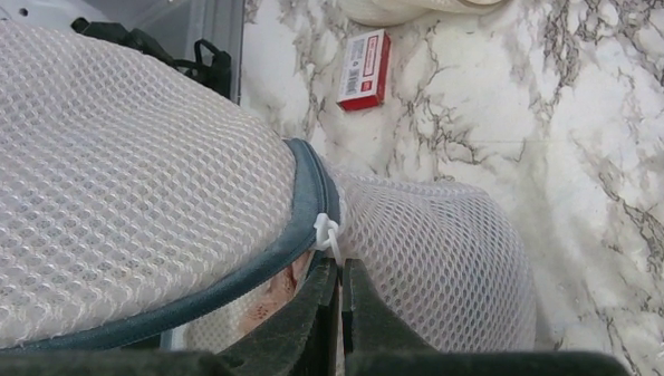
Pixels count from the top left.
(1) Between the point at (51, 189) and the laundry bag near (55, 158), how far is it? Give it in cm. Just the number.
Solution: 1.1
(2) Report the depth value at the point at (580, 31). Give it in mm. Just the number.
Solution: 330
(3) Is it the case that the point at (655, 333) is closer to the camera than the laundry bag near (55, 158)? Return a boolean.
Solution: false
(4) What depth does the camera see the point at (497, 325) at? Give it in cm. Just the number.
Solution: 18.2
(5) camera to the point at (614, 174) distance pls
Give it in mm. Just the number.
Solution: 276
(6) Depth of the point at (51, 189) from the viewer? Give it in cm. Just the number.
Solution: 13.5
